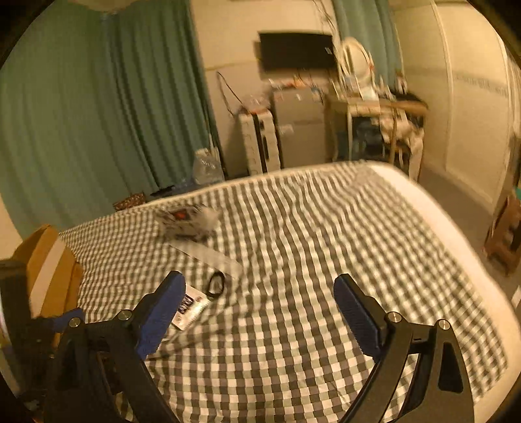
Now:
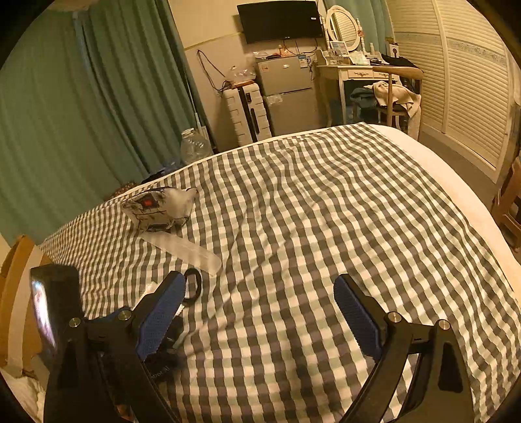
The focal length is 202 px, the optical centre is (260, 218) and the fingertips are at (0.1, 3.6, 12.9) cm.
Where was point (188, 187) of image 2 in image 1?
[214, 206]
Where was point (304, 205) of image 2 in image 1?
[309, 229]
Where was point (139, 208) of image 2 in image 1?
[171, 218]
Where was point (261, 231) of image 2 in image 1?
[275, 247]
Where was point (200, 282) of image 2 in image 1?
[224, 283]
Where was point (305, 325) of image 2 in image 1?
[306, 316]
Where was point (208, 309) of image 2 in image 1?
[231, 301]
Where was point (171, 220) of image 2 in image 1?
[199, 232]
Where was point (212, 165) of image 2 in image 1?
[235, 190]
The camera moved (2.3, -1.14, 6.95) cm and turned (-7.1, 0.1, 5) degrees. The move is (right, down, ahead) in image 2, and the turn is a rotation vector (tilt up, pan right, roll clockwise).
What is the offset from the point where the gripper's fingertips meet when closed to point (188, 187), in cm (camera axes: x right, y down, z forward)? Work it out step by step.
In image 1: (214, 206)
Lens distortion: too large to triangulate
Depth by eye ≈ 31.4 cm
Right of the camera ≈ -11.7 cm
Down from the camera ≈ -5.1 cm
From the fingertips = (right, down, depth) - fingertips = (-11.7, -5.1, 31.4) - (0.1, 3.6, 12.9) = (-11.8, -8.7, 18.5) cm
Would closing now pinch that exact spot? no
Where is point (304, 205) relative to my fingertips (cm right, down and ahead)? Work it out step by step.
In image 1: (309, 229)
Lens distortion: small
Without the rotation = (309, 229) rotated by (7.1, -0.1, -5) degrees = (308, 200)
Disparity in y = 200 - 205 = -5 px, too small to triangulate
Depth by eye ≈ 24.9 cm
Right of the camera = (x - centre x) * depth / focal length = (304 - 260) * 24.9 / 202 = 5.4 cm
Down from the camera = (y - centre y) * depth / focal length = (205 - 218) * 24.9 / 202 = -1.6 cm
From the fingertips = (right, down, depth) - fingertips = (5.4, -1.6, 24.9) - (0.1, 3.6, 12.9) = (5.3, -5.2, 12.0) cm
Would closing now pinch that exact spot? no
